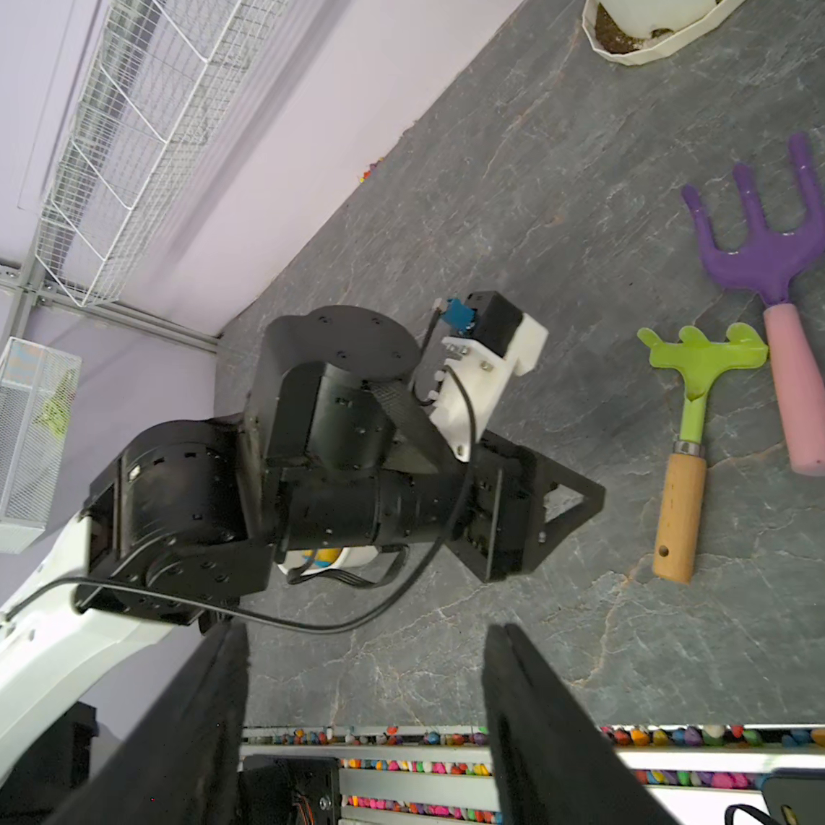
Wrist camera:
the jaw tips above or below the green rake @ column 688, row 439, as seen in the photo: below
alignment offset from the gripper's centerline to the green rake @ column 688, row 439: right by 22.9 cm, then down by 9.9 cm
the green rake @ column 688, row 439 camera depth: 34.2 cm
